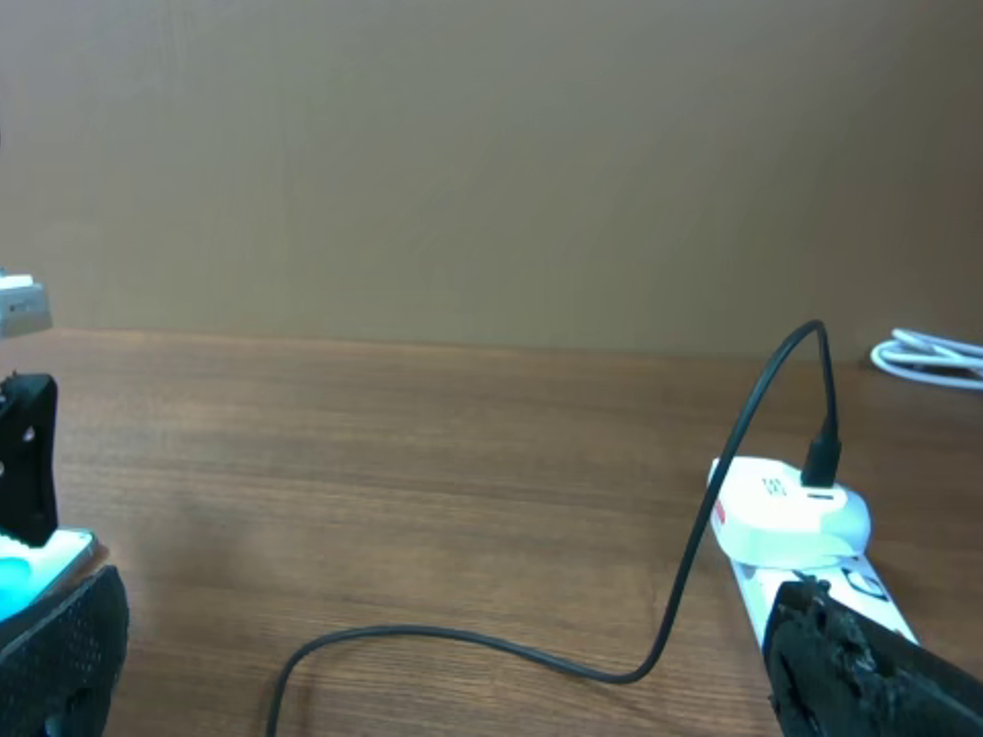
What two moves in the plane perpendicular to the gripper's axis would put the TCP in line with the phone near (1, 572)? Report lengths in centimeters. Shift 24.0 cm to the left and 17.5 cm down.
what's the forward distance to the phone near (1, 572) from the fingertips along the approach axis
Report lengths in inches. That'd be 7.9 in.
